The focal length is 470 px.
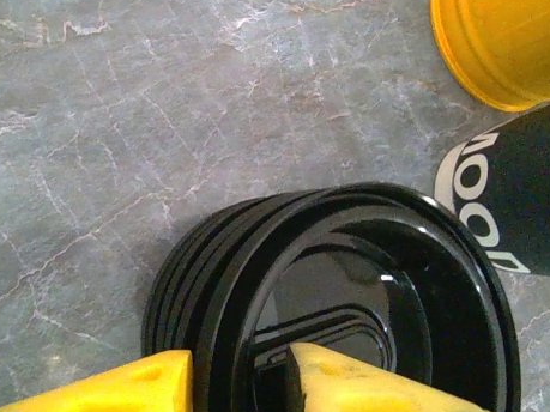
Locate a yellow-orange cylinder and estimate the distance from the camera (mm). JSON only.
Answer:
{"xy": [526, 2], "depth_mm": 200}

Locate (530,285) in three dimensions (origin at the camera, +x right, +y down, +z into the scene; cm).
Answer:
(12.8, 4.0, 24.9)

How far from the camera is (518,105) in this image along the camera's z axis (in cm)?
24.7

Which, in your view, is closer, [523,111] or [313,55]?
[313,55]

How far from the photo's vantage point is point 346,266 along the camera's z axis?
123 mm

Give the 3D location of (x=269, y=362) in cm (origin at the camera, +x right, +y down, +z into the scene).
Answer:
(-0.1, 3.4, 10.4)

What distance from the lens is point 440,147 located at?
0.759ft

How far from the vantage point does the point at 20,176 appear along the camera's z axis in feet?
0.482

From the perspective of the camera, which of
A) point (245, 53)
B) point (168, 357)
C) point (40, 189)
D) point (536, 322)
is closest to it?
point (168, 357)

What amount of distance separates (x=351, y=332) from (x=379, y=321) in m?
0.011

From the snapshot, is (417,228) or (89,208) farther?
(89,208)

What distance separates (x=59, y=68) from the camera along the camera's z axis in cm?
15.6

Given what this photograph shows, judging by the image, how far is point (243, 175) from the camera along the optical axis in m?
0.183

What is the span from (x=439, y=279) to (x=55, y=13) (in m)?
0.151

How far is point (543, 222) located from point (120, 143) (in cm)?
15.4

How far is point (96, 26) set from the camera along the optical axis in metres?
0.163

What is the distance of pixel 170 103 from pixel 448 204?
130 millimetres

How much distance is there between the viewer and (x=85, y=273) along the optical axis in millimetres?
153
